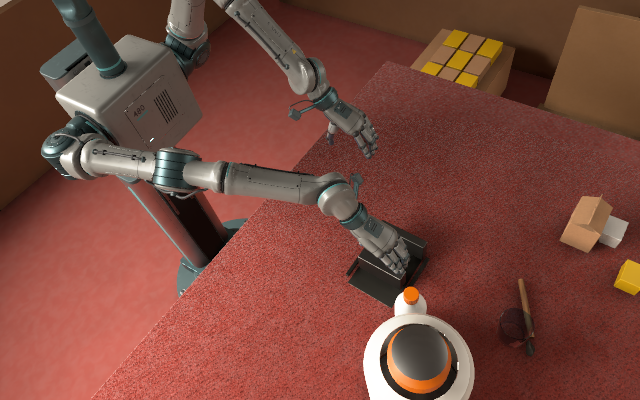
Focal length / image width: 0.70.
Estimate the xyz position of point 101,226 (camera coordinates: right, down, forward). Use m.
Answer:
(-1.126, 0.137, 2.334)

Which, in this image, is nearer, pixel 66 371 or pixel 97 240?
pixel 66 371

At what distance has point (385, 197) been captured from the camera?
1287 millimetres

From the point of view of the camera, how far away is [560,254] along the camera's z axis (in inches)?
43.94

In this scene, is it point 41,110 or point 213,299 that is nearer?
point 213,299

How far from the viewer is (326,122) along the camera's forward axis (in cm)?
253.0

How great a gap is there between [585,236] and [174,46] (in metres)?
1.129

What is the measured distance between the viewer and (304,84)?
1039mm

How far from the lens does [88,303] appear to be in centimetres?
208.4

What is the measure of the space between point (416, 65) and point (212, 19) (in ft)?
5.263

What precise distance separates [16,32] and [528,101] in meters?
2.608

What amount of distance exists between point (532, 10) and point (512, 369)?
1.933m

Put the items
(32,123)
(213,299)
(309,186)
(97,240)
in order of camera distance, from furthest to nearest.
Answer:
(32,123) → (97,240) → (213,299) → (309,186)

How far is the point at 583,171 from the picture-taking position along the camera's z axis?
1243mm

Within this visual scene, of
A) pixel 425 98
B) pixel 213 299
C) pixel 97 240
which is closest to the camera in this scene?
pixel 213 299

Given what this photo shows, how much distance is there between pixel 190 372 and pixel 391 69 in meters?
1.155

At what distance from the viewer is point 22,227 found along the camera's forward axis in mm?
2407

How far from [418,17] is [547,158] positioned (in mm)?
1701

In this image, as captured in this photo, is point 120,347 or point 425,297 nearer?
point 425,297

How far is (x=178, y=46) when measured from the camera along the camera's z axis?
3.910 ft

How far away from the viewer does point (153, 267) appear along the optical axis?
7.040ft

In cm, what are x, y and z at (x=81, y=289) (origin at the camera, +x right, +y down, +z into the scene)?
(-112.3, 42.1, 213.3)

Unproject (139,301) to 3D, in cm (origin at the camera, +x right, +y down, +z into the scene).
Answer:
(-81.8, 46.0, 205.2)
